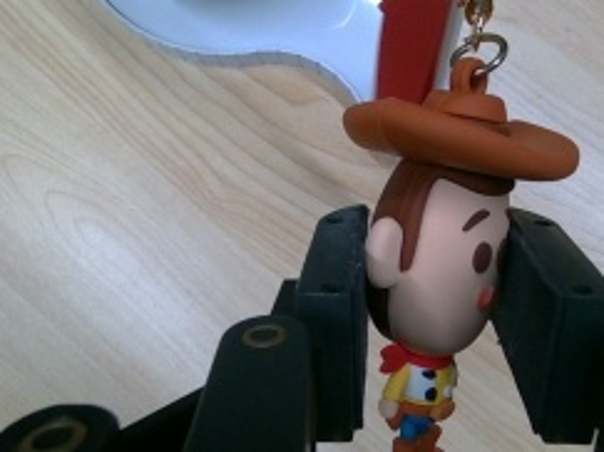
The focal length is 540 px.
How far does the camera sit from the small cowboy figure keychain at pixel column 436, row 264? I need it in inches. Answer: Looks like 3.3 in.
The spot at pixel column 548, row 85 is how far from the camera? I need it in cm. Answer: The camera is 26.4 cm from the spot at pixel column 548, row 85.
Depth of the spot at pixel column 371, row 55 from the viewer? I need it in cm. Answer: Maybe 26.5 cm.
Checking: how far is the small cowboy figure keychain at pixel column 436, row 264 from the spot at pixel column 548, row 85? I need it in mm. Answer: Just about 223 mm.
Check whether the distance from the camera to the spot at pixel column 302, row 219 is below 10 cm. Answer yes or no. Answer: No.
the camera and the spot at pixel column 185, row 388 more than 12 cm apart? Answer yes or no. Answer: Yes.
